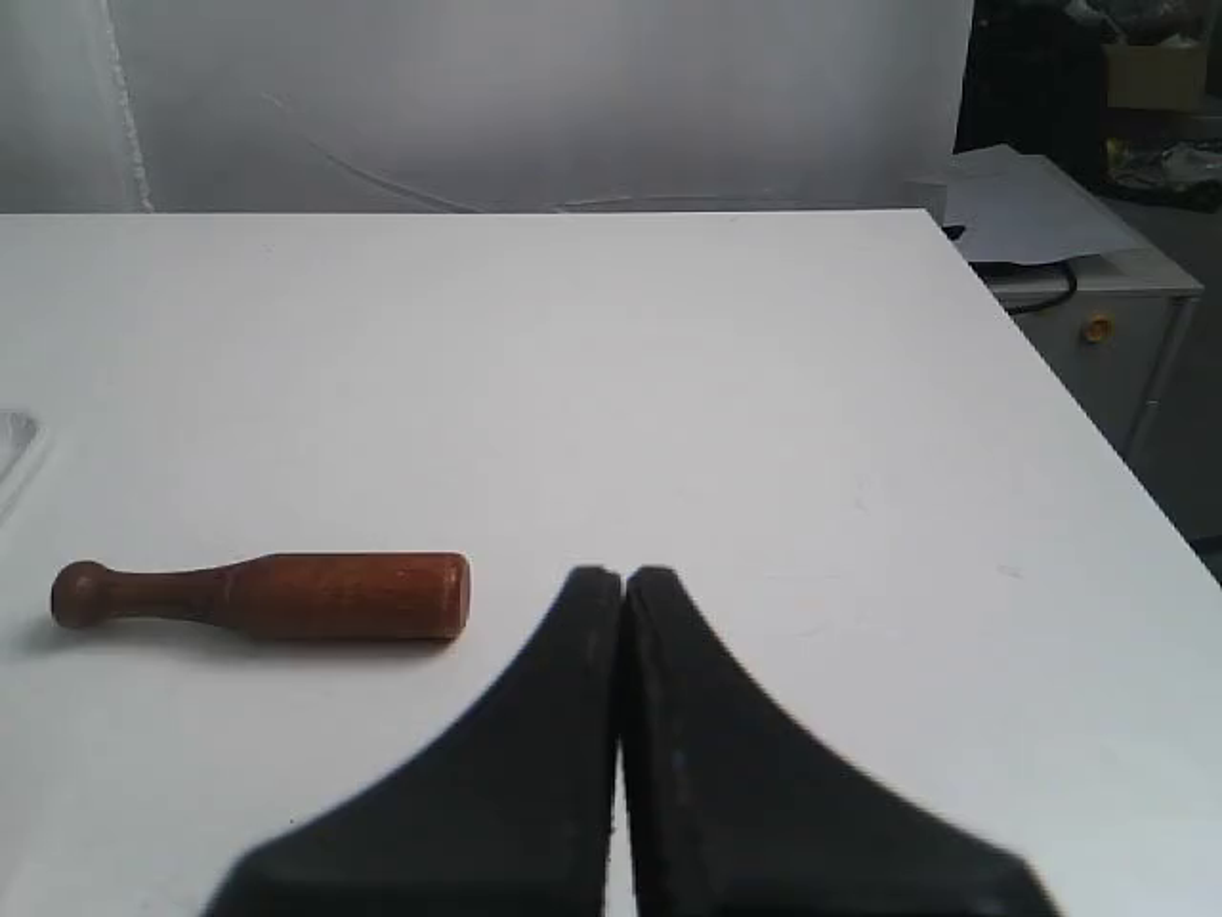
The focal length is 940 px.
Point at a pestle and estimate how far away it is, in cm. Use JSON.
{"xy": [264, 598], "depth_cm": 33.6}
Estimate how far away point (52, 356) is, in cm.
52.0
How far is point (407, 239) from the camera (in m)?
0.656
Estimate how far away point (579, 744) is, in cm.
7.5
